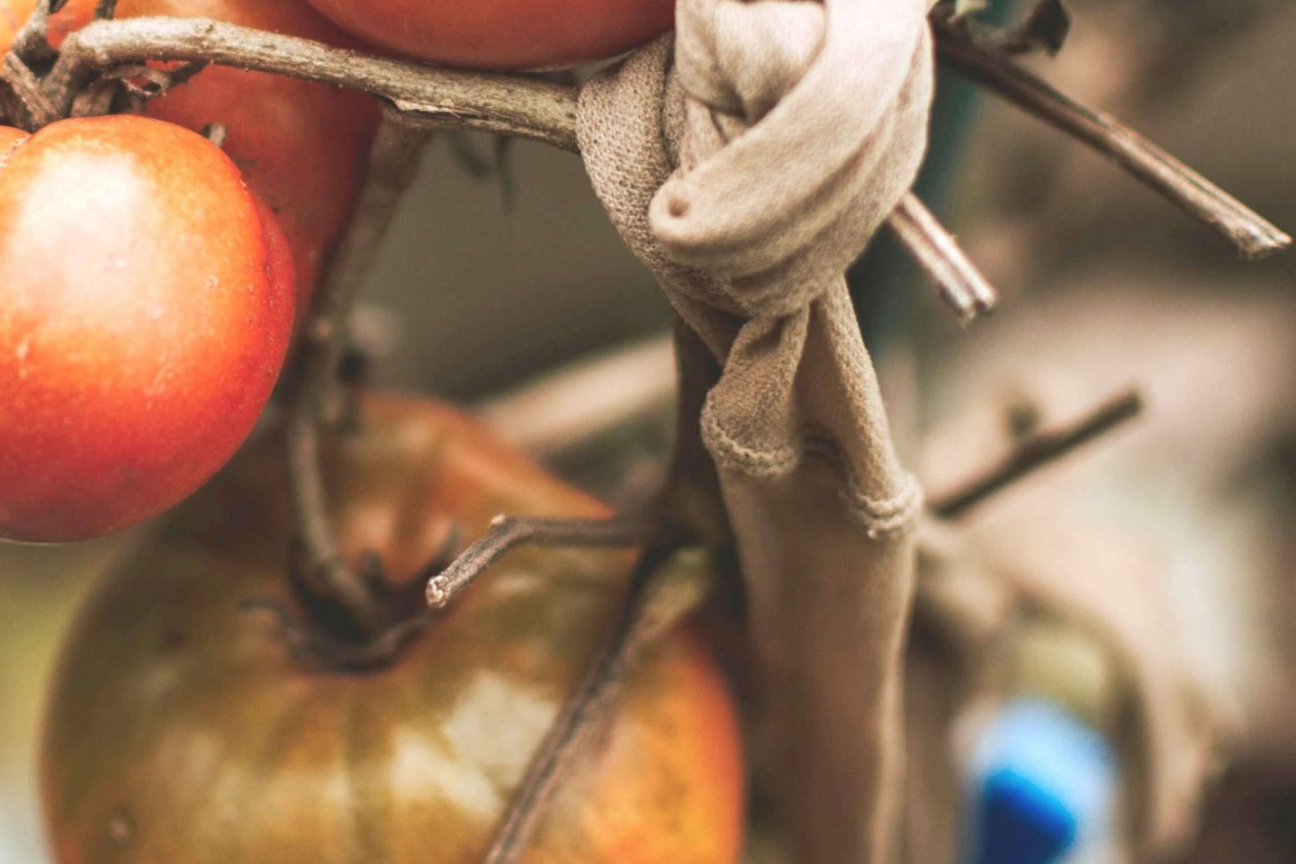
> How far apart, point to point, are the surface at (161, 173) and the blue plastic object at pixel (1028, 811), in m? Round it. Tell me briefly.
The surface at (161, 173) and the blue plastic object at pixel (1028, 811) are 0.21 meters apart.
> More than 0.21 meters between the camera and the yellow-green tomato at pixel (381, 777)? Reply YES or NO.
YES
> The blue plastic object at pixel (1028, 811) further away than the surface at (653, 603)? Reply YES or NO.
YES
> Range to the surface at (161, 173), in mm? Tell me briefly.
The surface at (161, 173) is at a depth of 285 millimeters.
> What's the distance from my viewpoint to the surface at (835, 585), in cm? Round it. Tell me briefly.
The surface at (835, 585) lies at roughly 32 centimeters from the camera.
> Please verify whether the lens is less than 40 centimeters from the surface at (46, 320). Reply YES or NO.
YES
